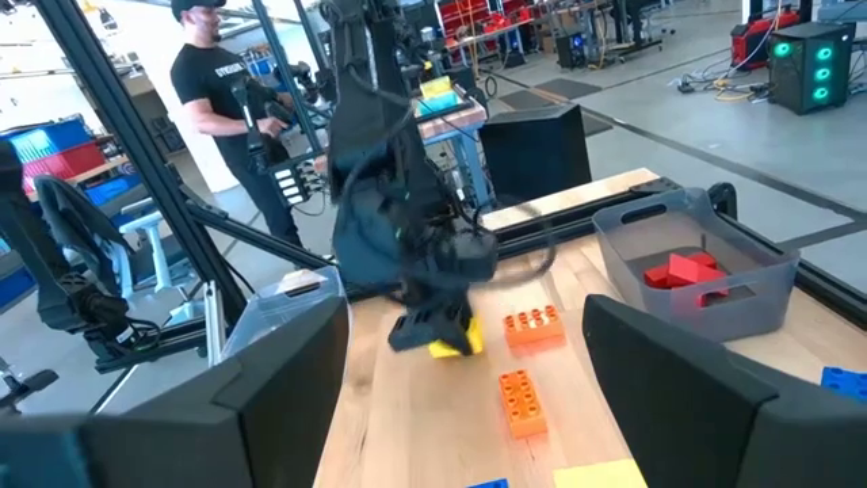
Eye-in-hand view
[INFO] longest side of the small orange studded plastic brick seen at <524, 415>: 6.4 cm
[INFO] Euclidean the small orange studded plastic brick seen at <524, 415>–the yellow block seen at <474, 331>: 13.6 cm
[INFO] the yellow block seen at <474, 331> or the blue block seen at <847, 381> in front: the blue block
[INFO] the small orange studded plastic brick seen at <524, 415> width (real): 3.2 cm
